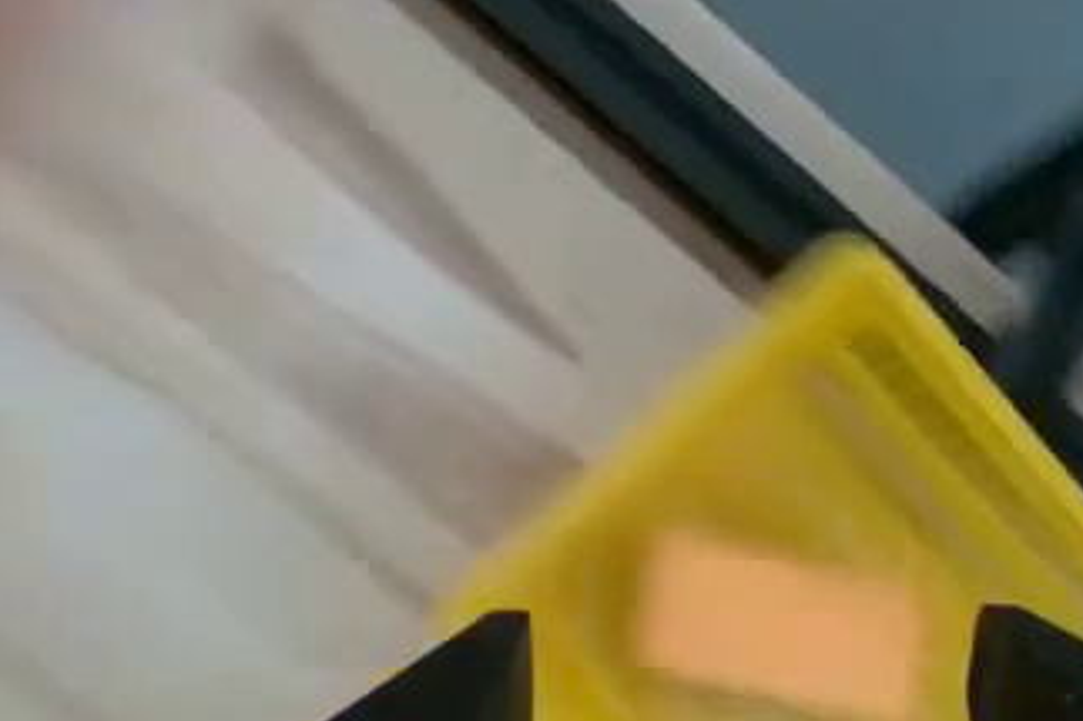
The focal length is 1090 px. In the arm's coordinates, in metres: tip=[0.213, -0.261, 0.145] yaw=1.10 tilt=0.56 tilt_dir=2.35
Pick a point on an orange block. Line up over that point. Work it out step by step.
Orange block: pixel (776, 628)
Going straight down, the gripper lands at: (581, 664)
Error right in the picture ≈ 0.039 m
Error up in the picture ≈ 0.007 m
Picture right, in the arm's axes = (cos(yaw), sin(yaw)) = (cos(1.10), sin(1.10)) = (0.454, 0.891)
Picture up, in the arm's axes = (-sin(yaw), cos(yaw)) = (-0.891, 0.454)
Move = error right × picture right + error up × picture up = 0.039 × (0.454, 0.891) + 0.007 × (-0.891, 0.454) = (0.011, 0.038) m
Target = tip + move = (0.213, -0.261) + (0.011, 0.038) = (0.224, -0.223) m
Distance to move = √(0.011² + 0.038²) = 0.040 m
Already lined up (within 0.02 m)? 0.040 ≥ 0.02, so no
